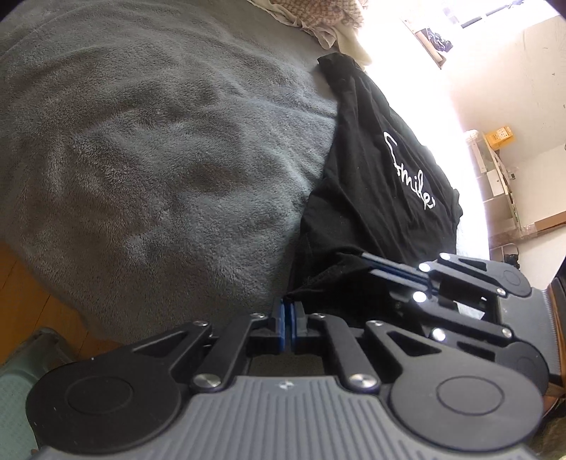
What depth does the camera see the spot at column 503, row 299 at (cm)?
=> 13.3 centimetres
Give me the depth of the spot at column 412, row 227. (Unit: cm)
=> 37.5 centimetres
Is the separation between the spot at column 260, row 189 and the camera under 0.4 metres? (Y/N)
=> Y
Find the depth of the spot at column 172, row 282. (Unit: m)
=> 0.168 metres
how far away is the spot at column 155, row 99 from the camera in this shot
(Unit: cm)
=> 18.1 centimetres
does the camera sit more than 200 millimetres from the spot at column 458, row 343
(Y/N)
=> N
